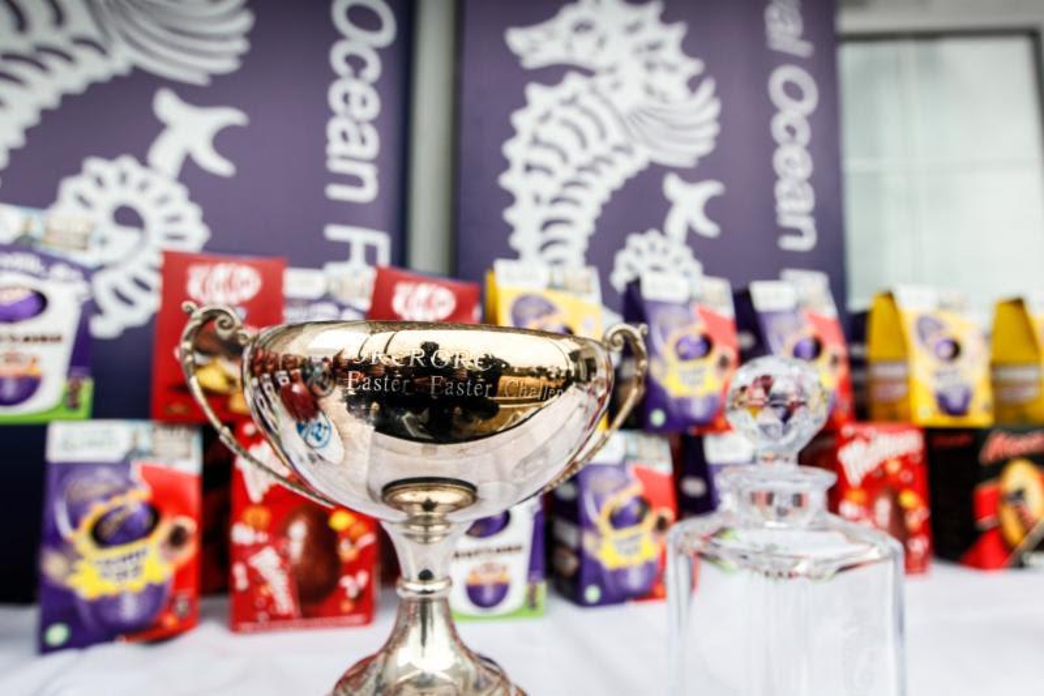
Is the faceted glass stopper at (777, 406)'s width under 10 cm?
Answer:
Yes.
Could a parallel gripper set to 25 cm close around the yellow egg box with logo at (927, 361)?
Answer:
Yes.
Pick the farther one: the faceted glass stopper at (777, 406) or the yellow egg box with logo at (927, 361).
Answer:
The yellow egg box with logo.
